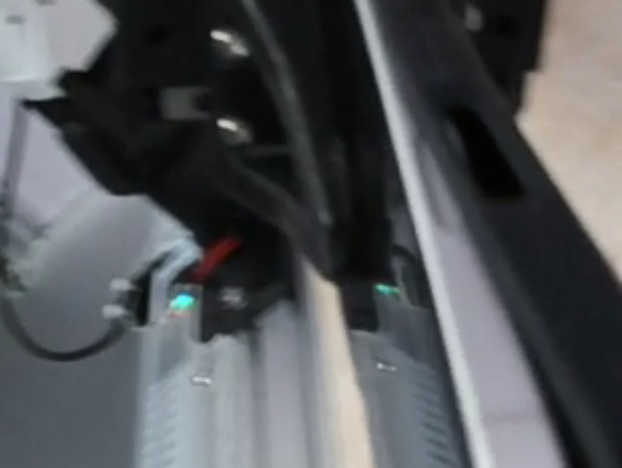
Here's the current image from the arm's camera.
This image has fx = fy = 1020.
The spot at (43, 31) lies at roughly 498 millimetres from the camera.
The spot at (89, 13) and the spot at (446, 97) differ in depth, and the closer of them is the spot at (446, 97).
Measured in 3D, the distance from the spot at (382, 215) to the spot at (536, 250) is 64 millimetres.
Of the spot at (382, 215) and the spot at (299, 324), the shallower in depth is the spot at (382, 215).
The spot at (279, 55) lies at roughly 179 millimetres from the camera.
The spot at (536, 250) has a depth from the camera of 97 millimetres.
